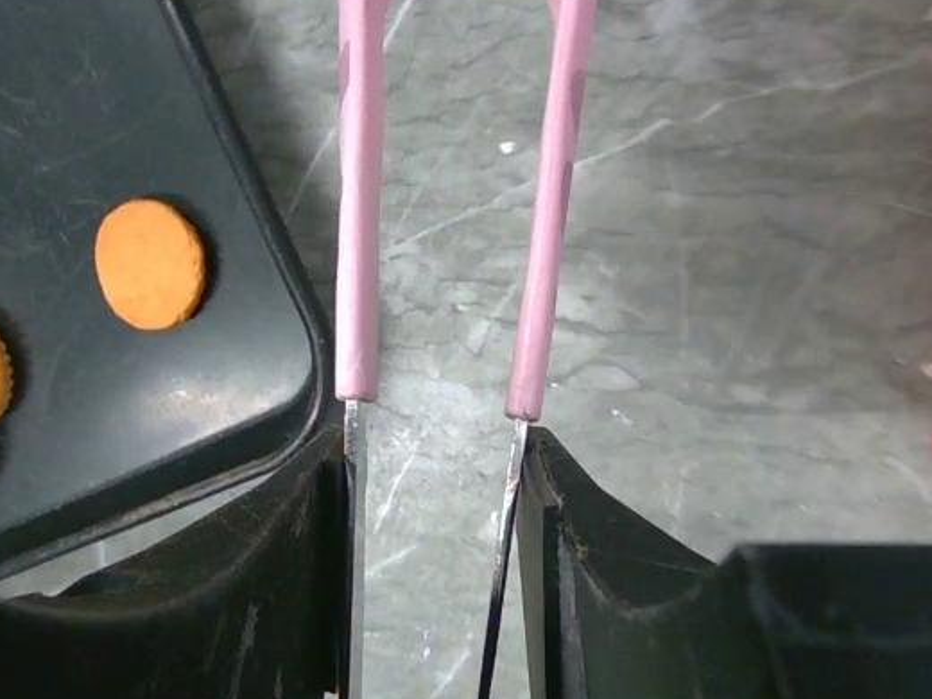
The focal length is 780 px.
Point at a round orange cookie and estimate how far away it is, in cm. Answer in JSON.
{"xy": [149, 250], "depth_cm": 25.7}
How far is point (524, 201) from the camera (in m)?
0.233
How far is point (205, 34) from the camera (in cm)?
24.9
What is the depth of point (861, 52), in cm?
20.4
